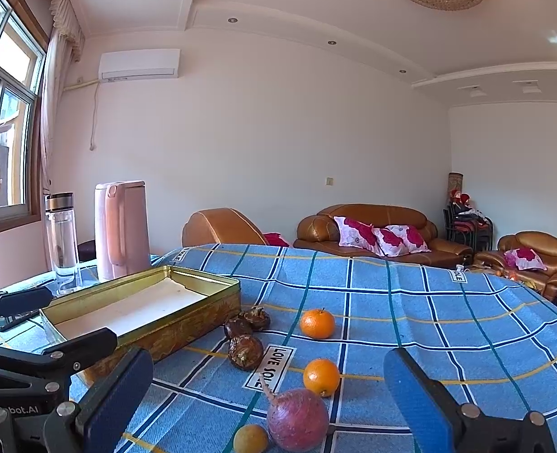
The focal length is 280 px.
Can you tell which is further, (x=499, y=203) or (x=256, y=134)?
(x=499, y=203)

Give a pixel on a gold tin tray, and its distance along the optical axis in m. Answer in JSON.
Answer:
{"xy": [192, 314], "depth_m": 0.331}

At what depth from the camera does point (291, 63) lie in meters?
2.802

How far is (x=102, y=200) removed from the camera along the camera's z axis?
1.680 feet

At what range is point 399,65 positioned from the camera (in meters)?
3.078

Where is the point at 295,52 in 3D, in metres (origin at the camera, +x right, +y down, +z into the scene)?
(0.217, -2.070, 2.802)

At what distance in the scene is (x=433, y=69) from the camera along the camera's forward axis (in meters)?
3.008

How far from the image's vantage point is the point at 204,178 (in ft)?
8.599

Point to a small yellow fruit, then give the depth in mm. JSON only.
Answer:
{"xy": [250, 441], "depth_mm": 157}

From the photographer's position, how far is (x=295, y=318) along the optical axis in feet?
1.356

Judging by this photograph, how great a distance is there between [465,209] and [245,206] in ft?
10.178

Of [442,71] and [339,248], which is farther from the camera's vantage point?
[442,71]

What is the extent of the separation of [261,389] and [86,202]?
2683 mm

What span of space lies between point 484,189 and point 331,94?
8.982 feet

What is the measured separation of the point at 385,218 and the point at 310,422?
323.3 centimetres

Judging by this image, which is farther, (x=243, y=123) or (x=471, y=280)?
(x=243, y=123)

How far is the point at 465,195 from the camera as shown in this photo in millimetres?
3557

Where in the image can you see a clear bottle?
(62,242)

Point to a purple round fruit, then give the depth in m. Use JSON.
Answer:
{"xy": [298, 418], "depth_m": 0.158}

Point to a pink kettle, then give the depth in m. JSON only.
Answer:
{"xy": [121, 228], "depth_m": 0.501}

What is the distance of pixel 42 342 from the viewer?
26.6 cm

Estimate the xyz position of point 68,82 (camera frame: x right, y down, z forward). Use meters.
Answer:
(-2.008, -1.536, 1.880)
